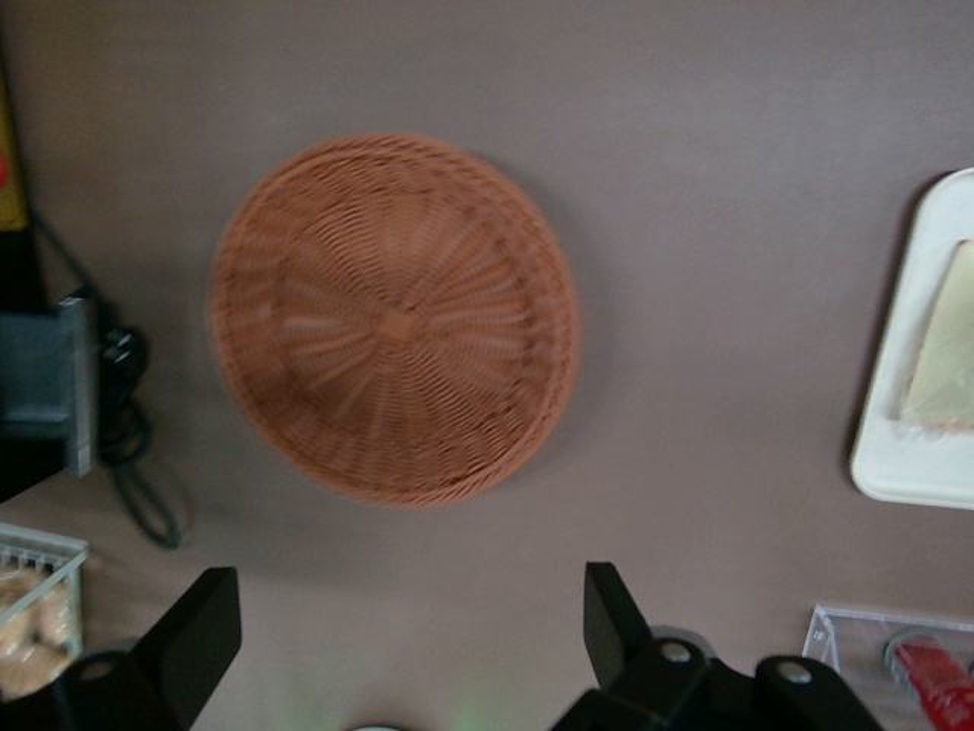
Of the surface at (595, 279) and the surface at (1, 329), the surface at (595, 279) is lower.
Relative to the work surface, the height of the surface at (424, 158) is 0.06 meters.
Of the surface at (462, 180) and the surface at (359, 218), the surface at (462, 180) is higher.
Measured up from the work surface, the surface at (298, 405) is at 0.02 meters.
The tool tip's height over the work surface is 0.35 meters.
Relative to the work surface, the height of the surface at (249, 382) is 0.04 meters.
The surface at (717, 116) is 0.00 meters above the work surface.
